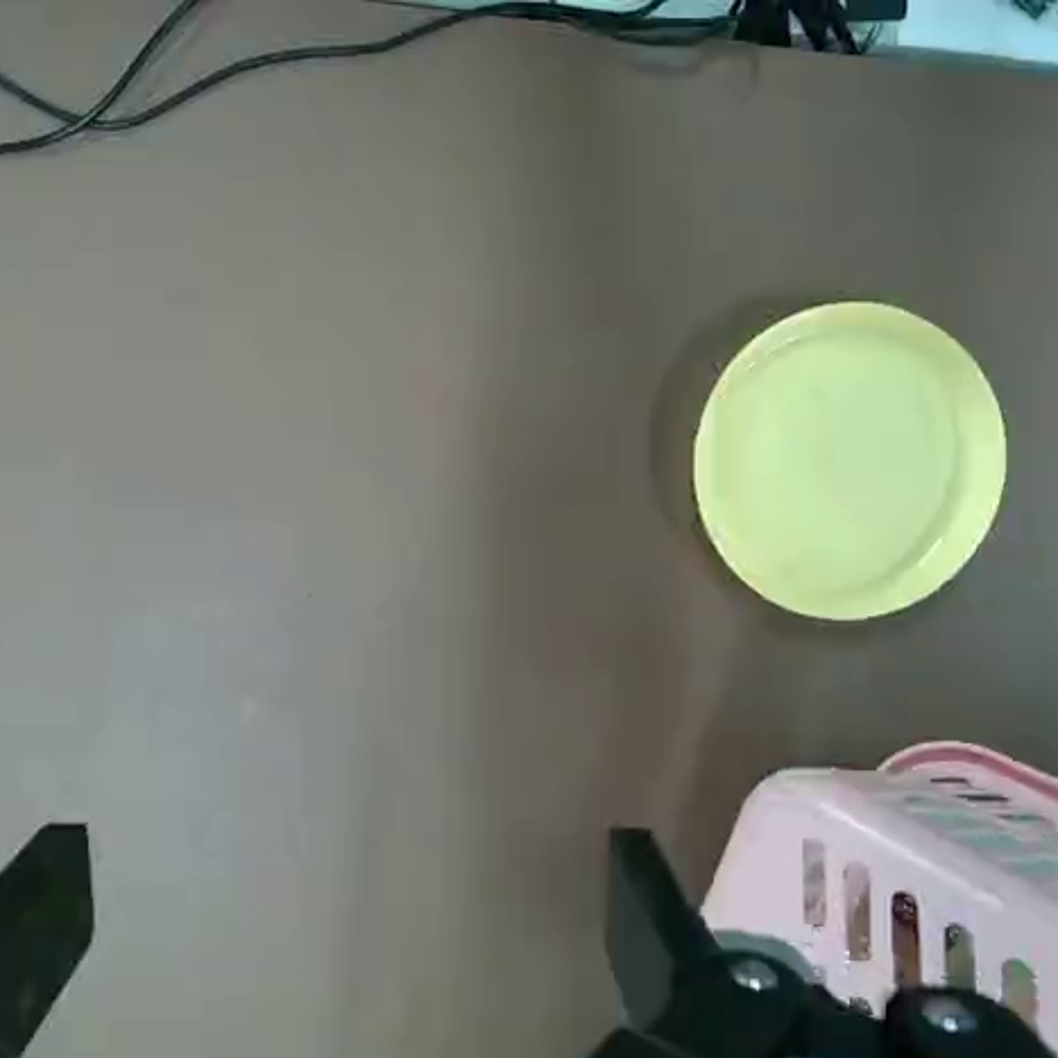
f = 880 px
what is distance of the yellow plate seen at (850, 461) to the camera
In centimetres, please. Close to 52.9 cm.
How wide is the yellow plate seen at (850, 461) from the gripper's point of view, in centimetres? Looks like 18.8 cm.
